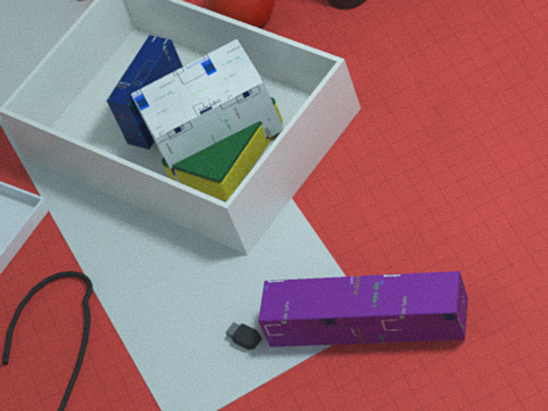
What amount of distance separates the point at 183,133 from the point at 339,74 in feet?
0.533

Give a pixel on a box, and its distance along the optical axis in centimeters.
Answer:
(205, 104), 190.6 centimeters

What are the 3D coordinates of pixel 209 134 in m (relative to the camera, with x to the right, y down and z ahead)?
(-0.064, -0.069, 1.923)

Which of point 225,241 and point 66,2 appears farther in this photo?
point 66,2

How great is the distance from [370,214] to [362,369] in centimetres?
17.7

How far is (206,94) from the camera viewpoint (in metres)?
1.914

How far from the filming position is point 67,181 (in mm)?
2008

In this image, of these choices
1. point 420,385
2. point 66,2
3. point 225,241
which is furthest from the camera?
point 66,2

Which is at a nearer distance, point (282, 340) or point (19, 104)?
point (282, 340)

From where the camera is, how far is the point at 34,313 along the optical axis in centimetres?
191.2

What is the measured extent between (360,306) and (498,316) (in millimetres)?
126

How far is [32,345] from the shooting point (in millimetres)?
1889

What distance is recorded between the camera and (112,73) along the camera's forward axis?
2083 millimetres

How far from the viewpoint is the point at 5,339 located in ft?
6.240

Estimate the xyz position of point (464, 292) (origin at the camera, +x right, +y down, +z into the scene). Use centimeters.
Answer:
(17.3, 7.9, 177.6)

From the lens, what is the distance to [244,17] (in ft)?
6.673

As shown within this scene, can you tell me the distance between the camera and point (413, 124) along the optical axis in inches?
76.30

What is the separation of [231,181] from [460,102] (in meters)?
0.240
